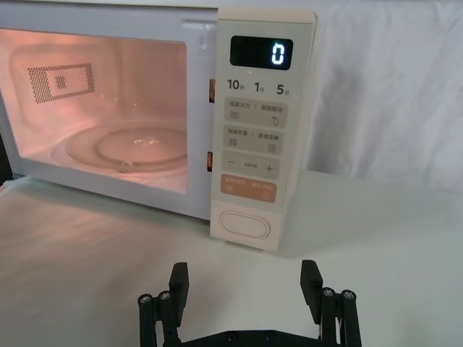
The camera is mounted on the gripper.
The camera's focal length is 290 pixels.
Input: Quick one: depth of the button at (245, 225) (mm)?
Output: 314
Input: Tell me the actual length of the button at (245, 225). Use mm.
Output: 57
